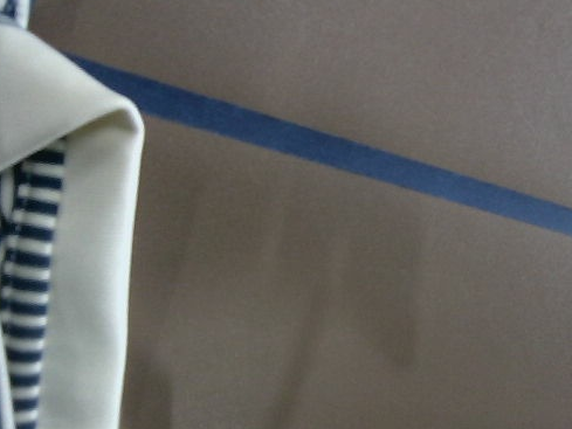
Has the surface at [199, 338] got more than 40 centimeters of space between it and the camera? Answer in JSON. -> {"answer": false}
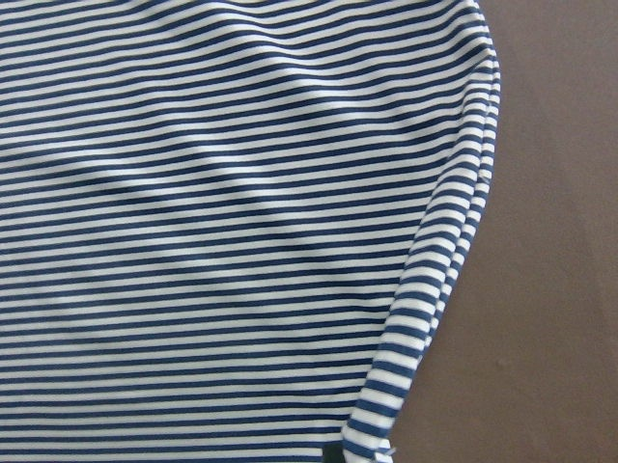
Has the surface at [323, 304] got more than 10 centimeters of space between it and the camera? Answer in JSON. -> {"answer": true}
